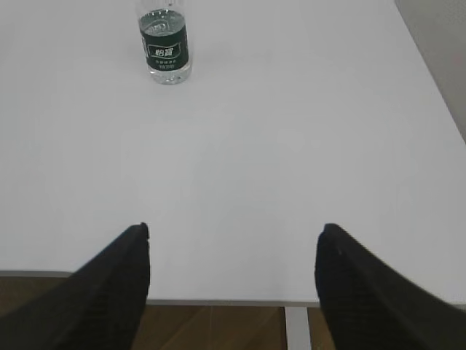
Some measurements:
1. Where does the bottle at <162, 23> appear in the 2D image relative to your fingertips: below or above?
above
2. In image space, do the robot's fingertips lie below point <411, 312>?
no
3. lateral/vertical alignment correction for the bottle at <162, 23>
78mm left / 45mm up
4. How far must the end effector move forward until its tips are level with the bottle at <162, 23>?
381mm
